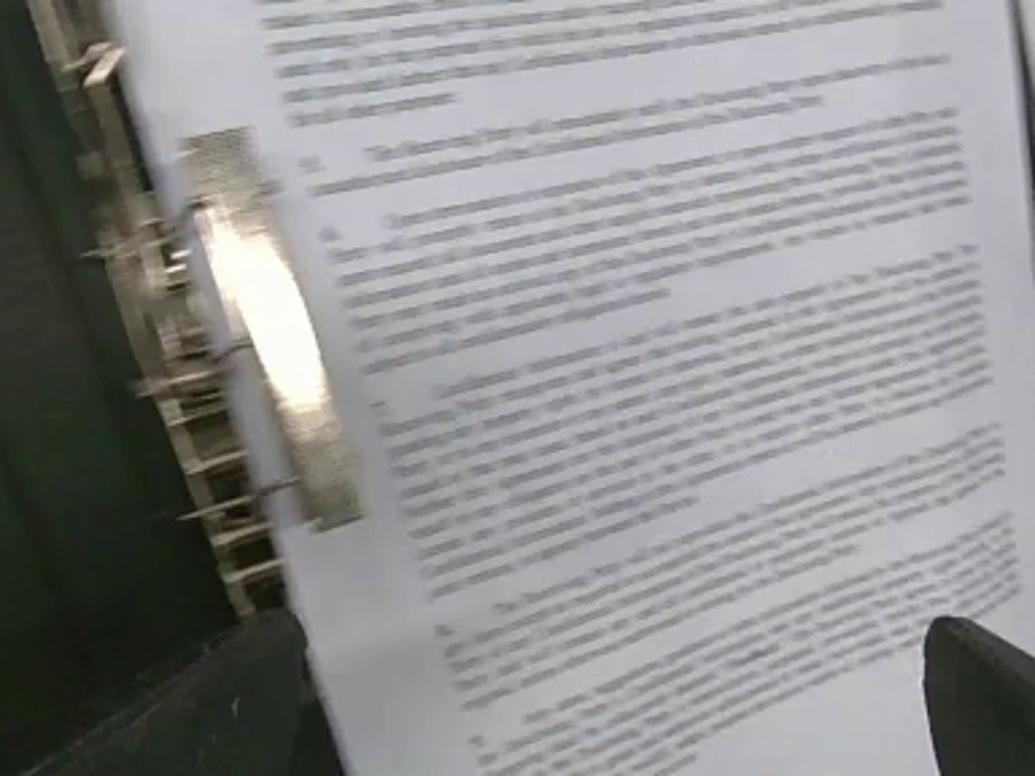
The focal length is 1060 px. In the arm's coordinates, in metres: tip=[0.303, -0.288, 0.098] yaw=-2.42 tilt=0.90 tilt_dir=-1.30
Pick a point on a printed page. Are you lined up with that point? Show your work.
Printed page: pixel (640, 138)
Where the gripper would land if lowered straight down: (442, 568)
Error right in the image ≈ 0.046 m
Error up in the image ≈ 0.091 m
Image right, in the arm's axes = (cos(yaw), sin(yaw)) = (cos(-2.42), sin(-2.42)) = (-0.751, -0.661)
Image up, in the arm's axes = (-sin(yaw), cos(yaw)) = (0.661, -0.751)
Move = error right * image right + error up * image up = 0.046 * (-0.751, -0.661) + 0.091 * (0.661, -0.751) = (0.026, -0.099) m
New position = tip + move = (0.303, -0.288) + (0.026, -0.099) = (0.329, -0.387) m
Length of the move = sqrt(0.026^2 + (-0.099)^2) = 0.102 m
Lined up (within 0.02 m)? 0.102 >= 0.02, so no
